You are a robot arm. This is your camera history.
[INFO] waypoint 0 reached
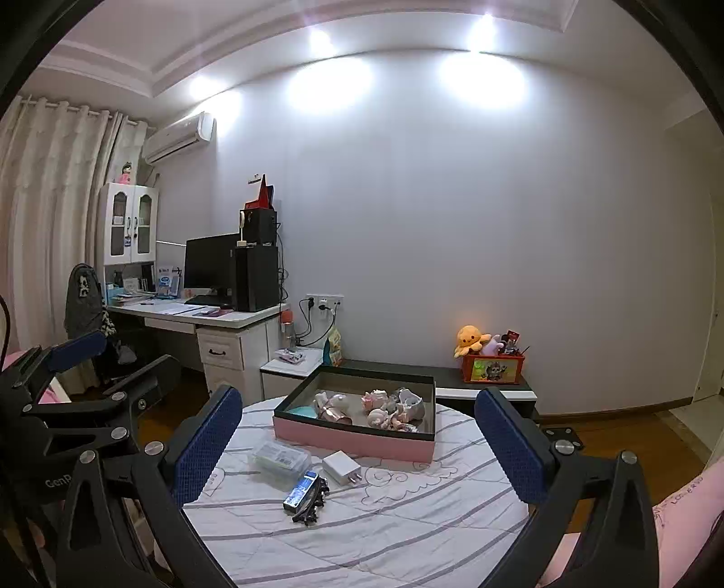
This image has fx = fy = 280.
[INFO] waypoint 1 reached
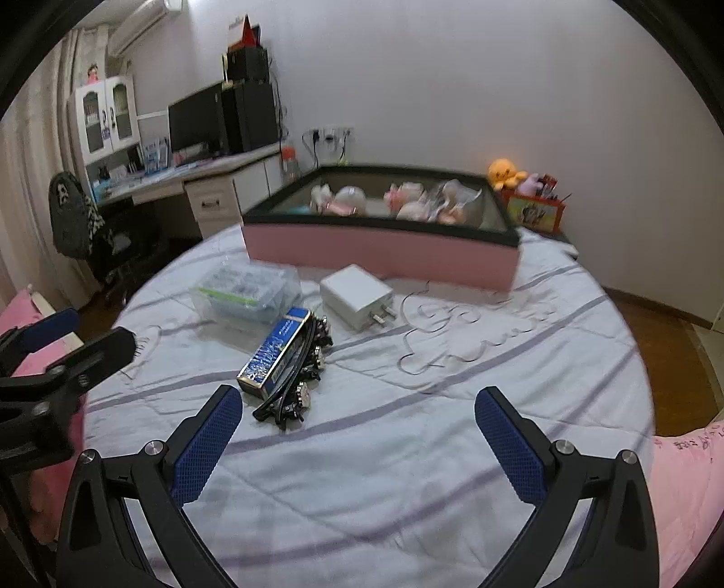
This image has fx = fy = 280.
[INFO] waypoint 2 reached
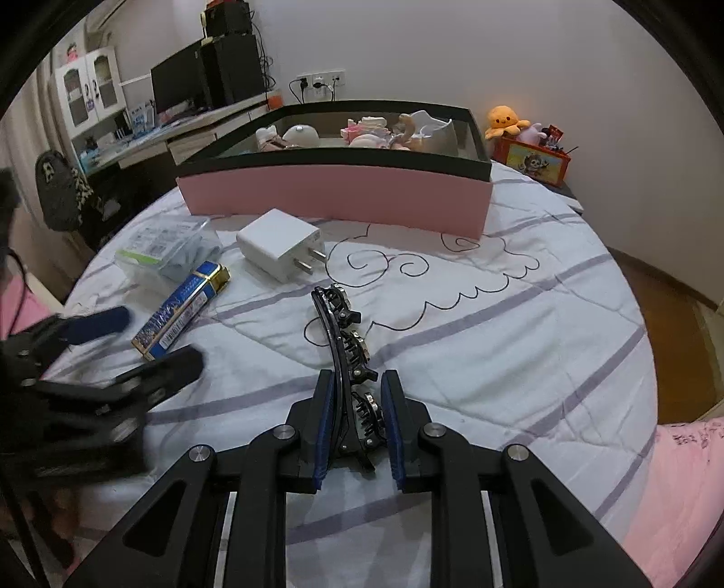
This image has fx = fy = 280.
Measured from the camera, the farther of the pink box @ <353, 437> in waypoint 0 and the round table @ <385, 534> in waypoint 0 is the pink box.
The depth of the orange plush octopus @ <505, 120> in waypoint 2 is eighty centimetres.
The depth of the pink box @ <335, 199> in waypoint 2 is nineteen centimetres.
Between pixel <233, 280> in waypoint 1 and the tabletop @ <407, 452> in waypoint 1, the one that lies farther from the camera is pixel <233, 280> in waypoint 1.
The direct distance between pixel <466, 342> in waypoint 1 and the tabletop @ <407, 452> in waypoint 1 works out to nine centimetres.
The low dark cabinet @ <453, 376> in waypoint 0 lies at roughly one hundred forty-two centimetres from the camera.
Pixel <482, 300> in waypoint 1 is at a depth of twenty-two centimetres.
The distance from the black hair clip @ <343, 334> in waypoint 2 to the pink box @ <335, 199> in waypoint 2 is eleven centimetres.
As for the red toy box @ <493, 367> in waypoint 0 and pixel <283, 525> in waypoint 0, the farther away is the red toy box @ <493, 367> in waypoint 0.
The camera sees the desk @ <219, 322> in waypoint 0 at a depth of one hundred twenty-five centimetres.
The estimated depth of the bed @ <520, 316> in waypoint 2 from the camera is thirteen centimetres.
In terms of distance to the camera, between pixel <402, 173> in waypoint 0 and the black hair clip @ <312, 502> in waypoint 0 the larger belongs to pixel <402, 173> in waypoint 0.
